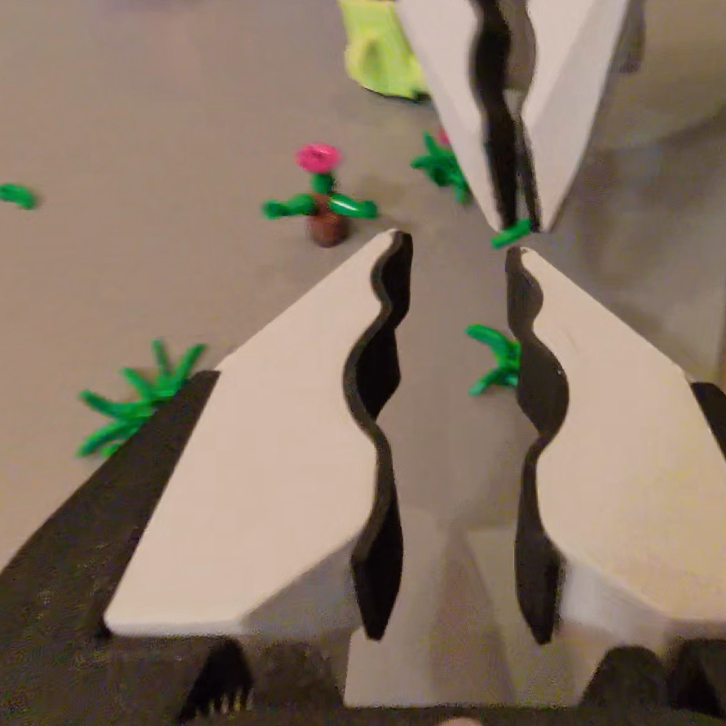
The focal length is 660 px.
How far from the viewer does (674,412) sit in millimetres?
84

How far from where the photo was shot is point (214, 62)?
0.337 meters

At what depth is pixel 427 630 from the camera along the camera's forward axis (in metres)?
0.172

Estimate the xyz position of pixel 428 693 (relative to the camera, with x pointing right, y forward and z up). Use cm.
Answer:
(1.8, 16.4, -7.9)

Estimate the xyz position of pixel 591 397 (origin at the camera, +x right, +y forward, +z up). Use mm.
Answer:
(32, 88, -5)

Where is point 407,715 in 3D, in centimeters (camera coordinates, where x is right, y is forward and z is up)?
(0.4, 5.5, -2.8)

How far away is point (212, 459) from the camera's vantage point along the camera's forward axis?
3.41 inches

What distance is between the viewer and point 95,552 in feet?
0.254

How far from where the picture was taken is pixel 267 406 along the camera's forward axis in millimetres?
93

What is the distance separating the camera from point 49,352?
0.774 feet

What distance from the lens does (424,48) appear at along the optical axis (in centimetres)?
15.3

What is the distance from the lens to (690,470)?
7.6 cm
